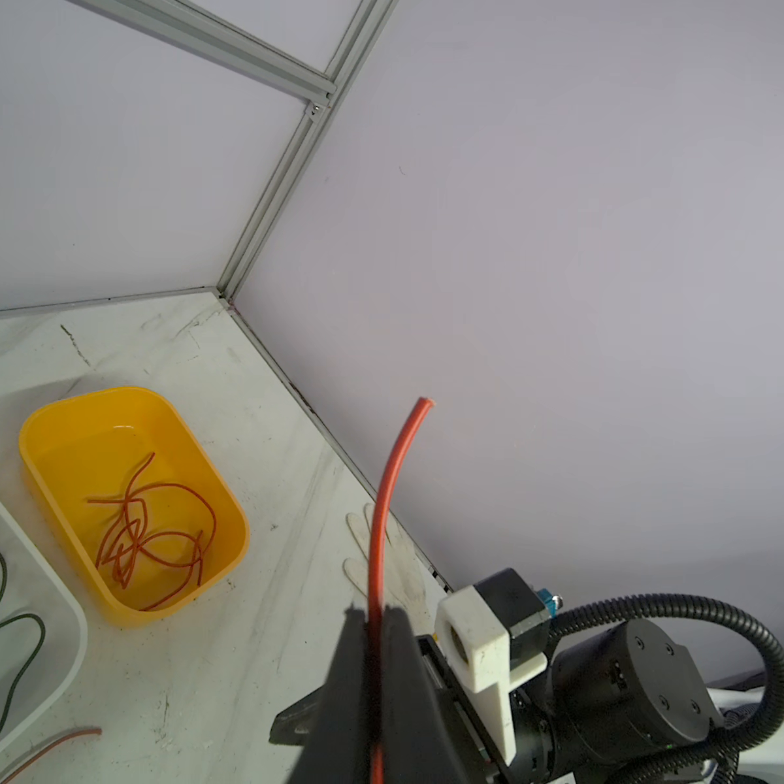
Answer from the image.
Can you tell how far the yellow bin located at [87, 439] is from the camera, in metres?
0.527
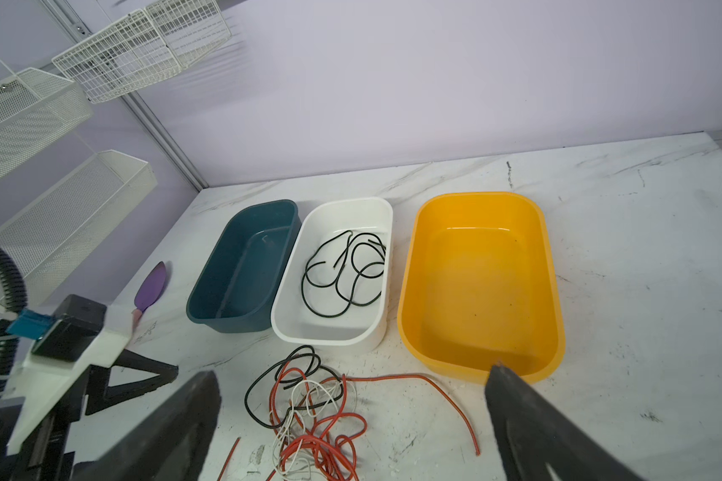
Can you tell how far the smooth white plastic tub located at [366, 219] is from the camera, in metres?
0.519
